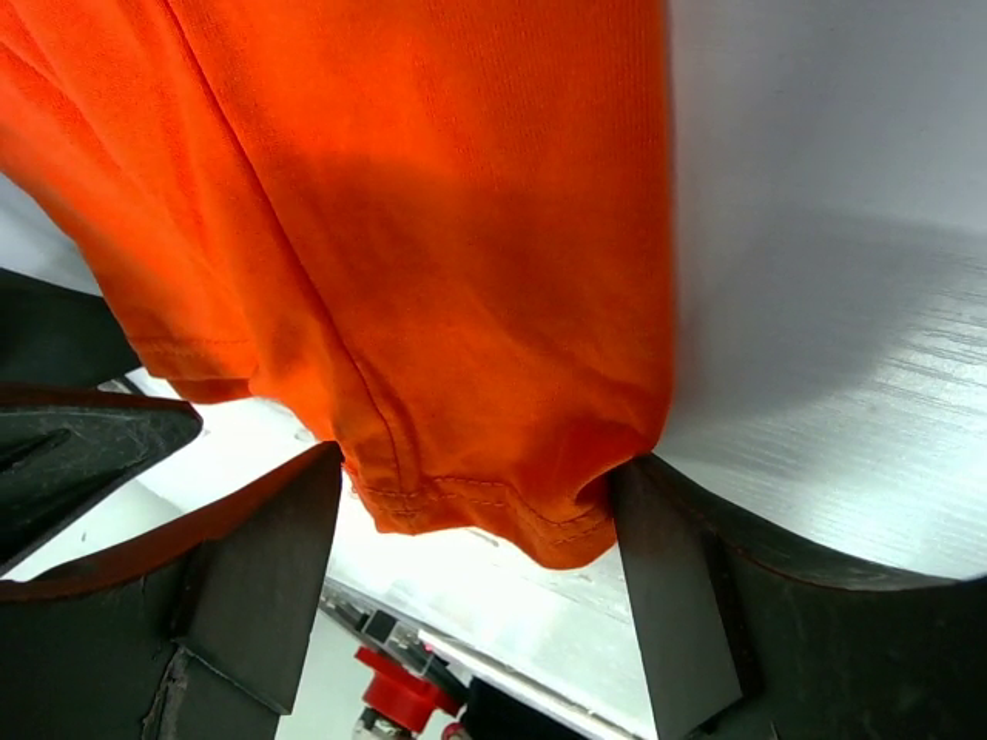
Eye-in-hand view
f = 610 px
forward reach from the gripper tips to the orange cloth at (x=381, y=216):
1.3 centimeters.
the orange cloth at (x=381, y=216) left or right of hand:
Left.
